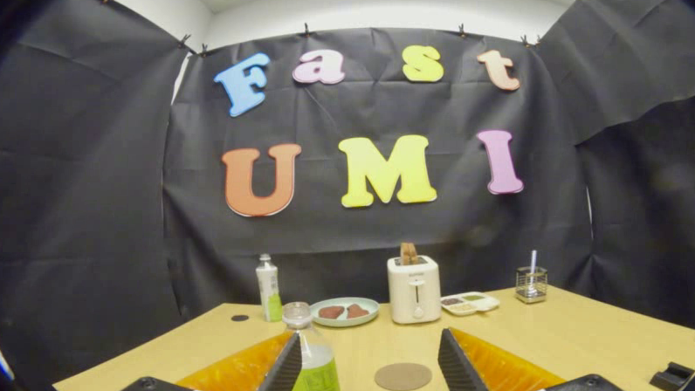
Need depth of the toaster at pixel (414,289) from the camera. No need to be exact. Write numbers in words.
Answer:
Sixty-two centimetres
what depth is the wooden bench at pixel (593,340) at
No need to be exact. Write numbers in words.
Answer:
Twenty-nine centimetres
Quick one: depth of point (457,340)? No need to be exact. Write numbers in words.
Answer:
Eleven centimetres
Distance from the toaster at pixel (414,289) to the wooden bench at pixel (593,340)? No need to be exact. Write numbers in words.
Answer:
Forty-four centimetres
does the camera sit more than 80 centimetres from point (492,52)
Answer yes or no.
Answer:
Yes
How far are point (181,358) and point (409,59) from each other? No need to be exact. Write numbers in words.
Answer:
One hundred forty-five centimetres
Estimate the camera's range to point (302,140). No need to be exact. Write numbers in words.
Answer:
One hundred six centimetres
